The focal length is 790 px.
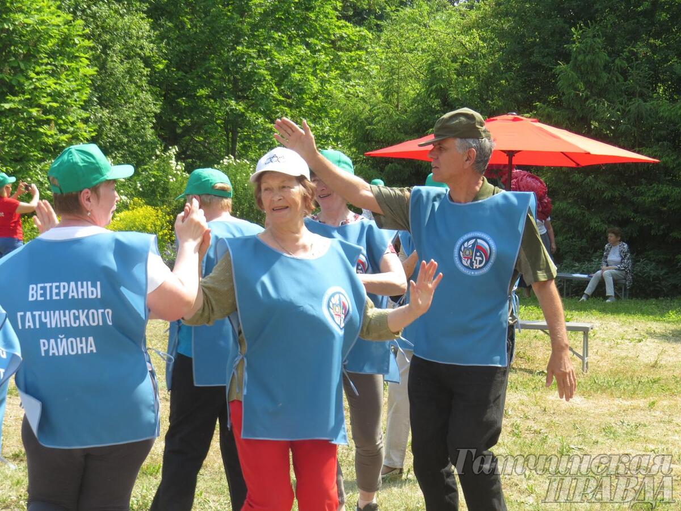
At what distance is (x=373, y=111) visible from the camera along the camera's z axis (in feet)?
67.8

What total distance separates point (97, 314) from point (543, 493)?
11.2 feet

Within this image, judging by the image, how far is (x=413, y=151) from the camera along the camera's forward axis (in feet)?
30.7

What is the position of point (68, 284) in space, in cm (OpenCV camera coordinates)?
(-96, 10, 279)

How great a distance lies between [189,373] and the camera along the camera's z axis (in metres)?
4.05

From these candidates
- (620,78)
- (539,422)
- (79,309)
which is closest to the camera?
(79,309)

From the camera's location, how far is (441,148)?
3.85 metres

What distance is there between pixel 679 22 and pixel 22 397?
65.1 feet

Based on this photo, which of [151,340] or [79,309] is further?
[151,340]

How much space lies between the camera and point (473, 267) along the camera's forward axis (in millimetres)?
3730

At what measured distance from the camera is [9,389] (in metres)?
7.41

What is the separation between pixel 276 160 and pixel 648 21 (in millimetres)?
18765

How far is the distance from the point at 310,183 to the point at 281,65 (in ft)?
89.8

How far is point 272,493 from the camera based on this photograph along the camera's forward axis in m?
3.08

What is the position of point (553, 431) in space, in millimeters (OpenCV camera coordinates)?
(1763, 1457, 6543)

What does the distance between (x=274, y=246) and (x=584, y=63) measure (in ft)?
55.2

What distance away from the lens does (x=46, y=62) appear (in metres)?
18.9

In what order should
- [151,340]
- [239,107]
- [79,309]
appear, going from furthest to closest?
[239,107], [151,340], [79,309]

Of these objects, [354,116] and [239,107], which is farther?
[239,107]

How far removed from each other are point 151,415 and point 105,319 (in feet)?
1.39

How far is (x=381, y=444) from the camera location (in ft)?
14.6

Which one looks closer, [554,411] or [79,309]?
[79,309]

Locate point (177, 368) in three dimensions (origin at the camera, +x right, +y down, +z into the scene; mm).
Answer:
(-846, 584, 4090)
